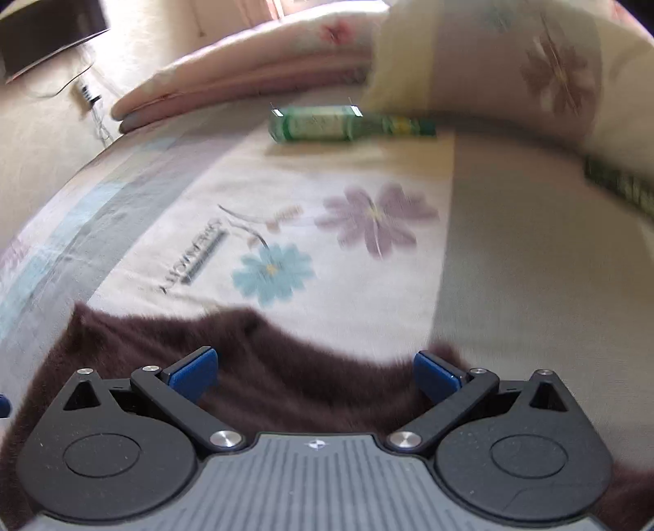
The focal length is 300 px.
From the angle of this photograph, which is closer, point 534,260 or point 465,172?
point 534,260

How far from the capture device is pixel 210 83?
2.289ft

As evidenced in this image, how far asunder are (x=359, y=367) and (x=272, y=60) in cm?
71.5

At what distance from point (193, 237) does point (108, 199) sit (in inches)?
12.85

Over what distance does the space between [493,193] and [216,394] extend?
11.49 inches

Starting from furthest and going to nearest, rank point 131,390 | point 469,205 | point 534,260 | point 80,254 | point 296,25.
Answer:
point 296,25, point 80,254, point 469,205, point 534,260, point 131,390

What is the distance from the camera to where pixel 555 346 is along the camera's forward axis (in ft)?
0.497

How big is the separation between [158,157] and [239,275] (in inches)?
18.00

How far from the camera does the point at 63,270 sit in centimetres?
34.5

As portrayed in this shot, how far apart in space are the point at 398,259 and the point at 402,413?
5.28 inches

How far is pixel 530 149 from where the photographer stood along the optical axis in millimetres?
298

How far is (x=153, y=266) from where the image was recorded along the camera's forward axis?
288 mm

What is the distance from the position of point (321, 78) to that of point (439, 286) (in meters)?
0.604

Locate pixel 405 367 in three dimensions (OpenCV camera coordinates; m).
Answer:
(0.049, 0.048, 0.159)

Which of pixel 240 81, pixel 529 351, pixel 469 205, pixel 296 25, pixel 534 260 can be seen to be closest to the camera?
pixel 529 351

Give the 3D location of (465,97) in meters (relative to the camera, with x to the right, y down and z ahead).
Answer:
(0.193, -0.238, 0.310)

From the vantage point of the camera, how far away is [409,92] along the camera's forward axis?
345 millimetres

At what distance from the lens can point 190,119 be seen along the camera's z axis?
0.693 m

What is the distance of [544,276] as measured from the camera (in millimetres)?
187

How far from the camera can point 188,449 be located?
0.170ft

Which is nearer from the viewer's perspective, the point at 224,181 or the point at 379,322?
the point at 379,322

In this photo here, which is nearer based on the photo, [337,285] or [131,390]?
[131,390]

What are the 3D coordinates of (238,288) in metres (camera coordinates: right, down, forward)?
(-0.064, 0.006, 0.247)
